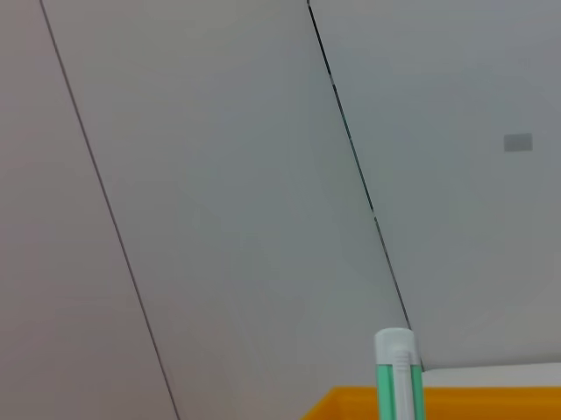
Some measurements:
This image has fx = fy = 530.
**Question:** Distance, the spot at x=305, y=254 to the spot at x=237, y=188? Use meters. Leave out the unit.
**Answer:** 0.117

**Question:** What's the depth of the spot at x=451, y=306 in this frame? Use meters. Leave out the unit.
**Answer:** 0.700

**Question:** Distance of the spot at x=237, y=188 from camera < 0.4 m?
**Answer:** No

